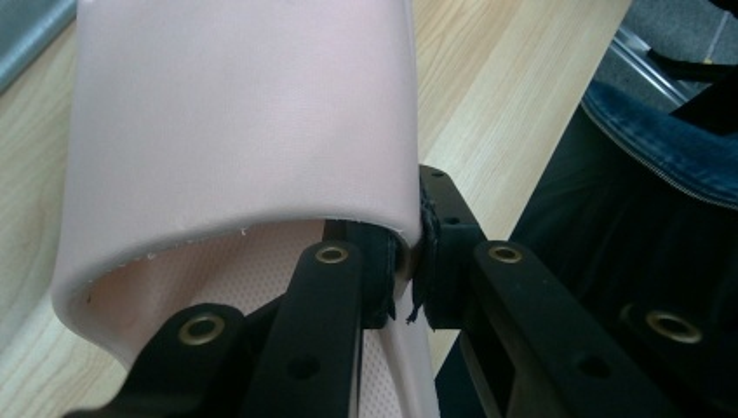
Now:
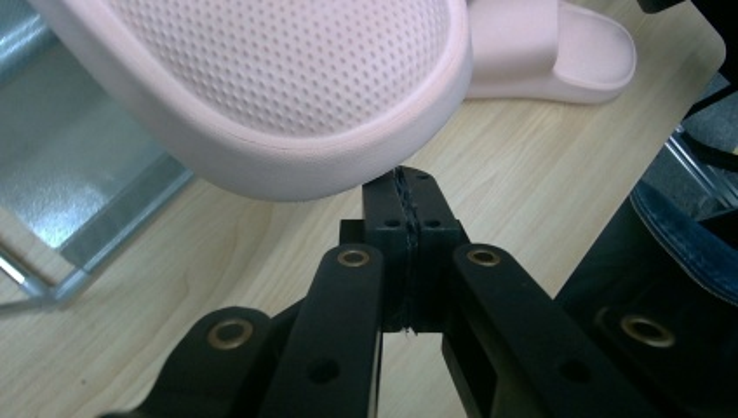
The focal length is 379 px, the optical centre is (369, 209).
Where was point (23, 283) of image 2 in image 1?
out of view
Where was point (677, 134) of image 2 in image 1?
[644, 54]
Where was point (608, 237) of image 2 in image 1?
[575, 151]
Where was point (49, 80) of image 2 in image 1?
out of view
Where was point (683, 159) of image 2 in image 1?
[653, 79]
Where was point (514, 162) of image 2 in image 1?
[432, 61]
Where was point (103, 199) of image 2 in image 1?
out of view
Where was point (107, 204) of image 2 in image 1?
out of view
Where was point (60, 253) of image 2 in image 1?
out of view
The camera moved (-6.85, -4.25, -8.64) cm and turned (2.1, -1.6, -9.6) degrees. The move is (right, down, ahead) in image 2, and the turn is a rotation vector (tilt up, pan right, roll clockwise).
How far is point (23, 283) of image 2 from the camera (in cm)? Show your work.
Same point in image 1: out of view, so can't triangulate
Depth by eye ≈ 25.7 cm
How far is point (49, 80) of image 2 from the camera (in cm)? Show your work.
Same point in image 1: out of view, so can't triangulate
Depth by eye ≈ 27.6 cm
